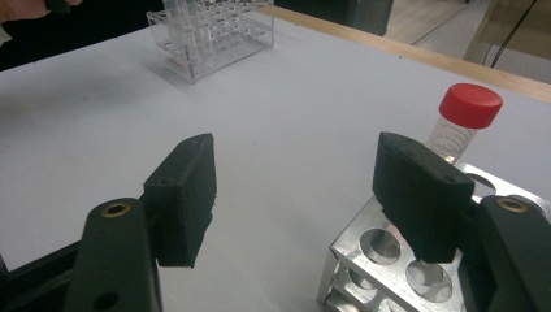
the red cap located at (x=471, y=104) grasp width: 2.0 cm
